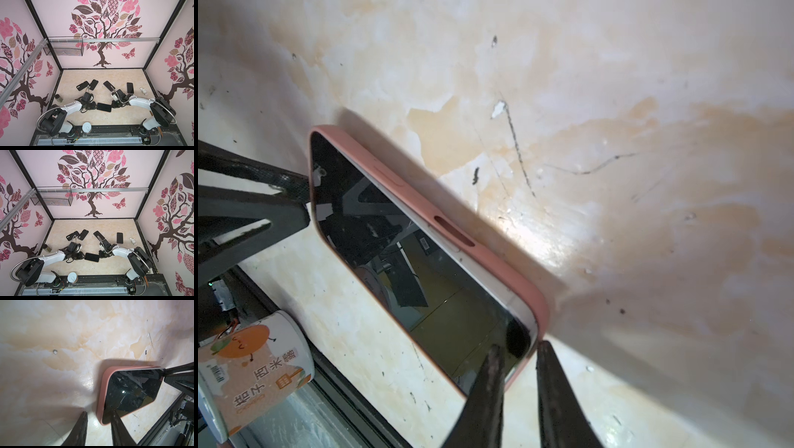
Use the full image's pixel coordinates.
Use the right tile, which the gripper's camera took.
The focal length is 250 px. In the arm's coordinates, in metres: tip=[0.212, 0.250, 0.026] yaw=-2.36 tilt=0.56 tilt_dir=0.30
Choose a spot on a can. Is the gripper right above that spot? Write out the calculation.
Can: at (249, 368)
Spot straight below the gripper: (517, 354)
Gap right in the picture ≈ -0.237 m
Gap up in the picture ≈ -0.092 m
Picture right, in the arm's axes = (cos(yaw), sin(yaw)) = (cos(-2.36), sin(-2.36)) = (-0.710, -0.704)
Picture up, in the arm's axes = (-sin(yaw), cos(yaw)) = (0.704, -0.710)
Move = gap right * picture right + gap up * picture up = -0.237 * (-0.710, -0.704) + (-0.092) * (0.704, -0.710) = (0.104, 0.232) m
Goal = tip + move = (0.212, 0.250) + (0.104, 0.232) = (0.316, 0.482) m
Distance to move = sqrt(0.104^2 + 0.232^2) = 0.254 m
Lined up (within 0.02 m)? 0.254 >= 0.02, so no
